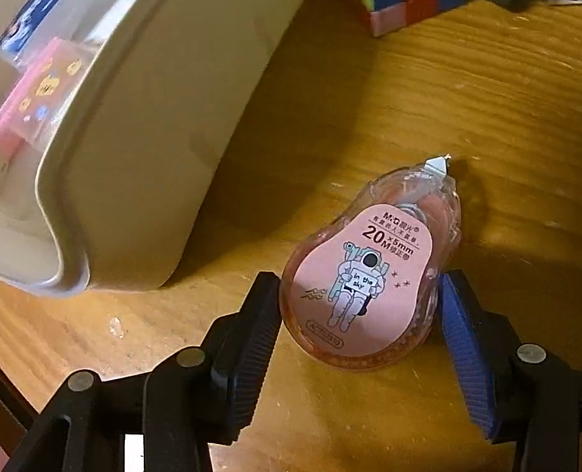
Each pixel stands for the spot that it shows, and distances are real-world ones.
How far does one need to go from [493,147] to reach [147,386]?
0.146m

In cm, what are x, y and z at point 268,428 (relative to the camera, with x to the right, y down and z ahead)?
(-1.1, 7.4, 13.7)

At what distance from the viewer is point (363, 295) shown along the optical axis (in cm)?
11.3

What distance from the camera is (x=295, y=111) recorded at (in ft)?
0.535

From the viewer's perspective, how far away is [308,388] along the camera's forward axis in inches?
5.39

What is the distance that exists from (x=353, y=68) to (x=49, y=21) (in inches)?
8.08

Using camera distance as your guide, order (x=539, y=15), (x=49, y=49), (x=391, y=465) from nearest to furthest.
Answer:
(x=391, y=465) → (x=539, y=15) → (x=49, y=49)

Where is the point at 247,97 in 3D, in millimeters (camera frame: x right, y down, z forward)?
(-20, -59, 160)

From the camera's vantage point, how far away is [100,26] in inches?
8.57

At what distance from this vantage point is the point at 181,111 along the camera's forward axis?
0.120m

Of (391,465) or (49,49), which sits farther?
(49,49)

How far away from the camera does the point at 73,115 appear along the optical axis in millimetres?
78

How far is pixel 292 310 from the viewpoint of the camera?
116 mm

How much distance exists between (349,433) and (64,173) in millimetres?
123

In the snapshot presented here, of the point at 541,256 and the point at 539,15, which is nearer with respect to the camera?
the point at 541,256

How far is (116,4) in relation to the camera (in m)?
0.220

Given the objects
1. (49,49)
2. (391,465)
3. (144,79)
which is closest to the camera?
(144,79)

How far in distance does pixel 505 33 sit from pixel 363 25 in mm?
72

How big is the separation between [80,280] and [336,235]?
0.079m

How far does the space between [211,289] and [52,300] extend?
96 mm

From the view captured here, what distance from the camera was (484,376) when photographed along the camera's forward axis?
71 mm

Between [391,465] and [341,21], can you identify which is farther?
[341,21]

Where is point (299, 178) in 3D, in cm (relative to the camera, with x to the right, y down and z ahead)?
(0.3, -2.3, 15.6)
